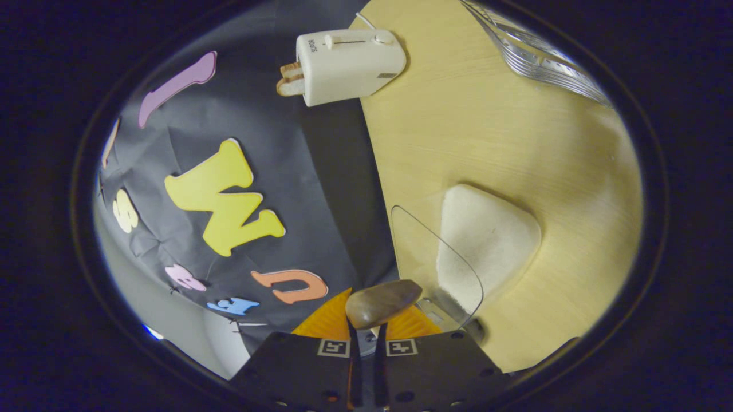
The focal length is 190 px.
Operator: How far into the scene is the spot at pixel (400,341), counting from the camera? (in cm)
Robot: 6.7 cm
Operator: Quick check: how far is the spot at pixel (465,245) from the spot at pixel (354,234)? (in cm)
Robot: 44.6 cm
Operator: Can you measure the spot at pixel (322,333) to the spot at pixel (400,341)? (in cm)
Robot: 4.0 cm
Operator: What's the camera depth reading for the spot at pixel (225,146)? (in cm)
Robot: 33.3 cm
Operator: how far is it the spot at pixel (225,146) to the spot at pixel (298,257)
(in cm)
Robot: 47.3 cm
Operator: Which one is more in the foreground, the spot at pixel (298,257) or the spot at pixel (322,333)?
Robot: The spot at pixel (322,333)
